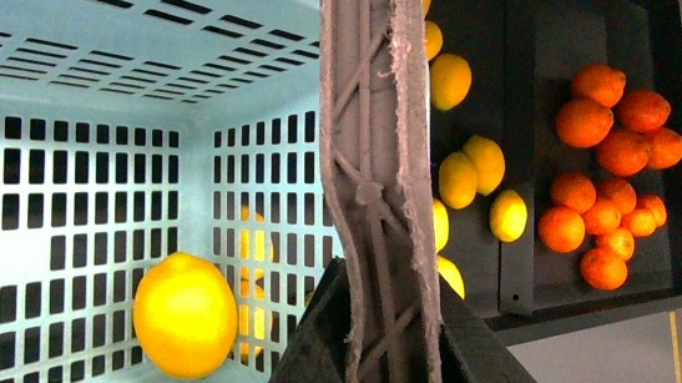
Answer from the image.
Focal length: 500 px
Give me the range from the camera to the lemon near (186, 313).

The depth is 30.4 cm.

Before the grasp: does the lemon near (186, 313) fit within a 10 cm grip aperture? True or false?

True

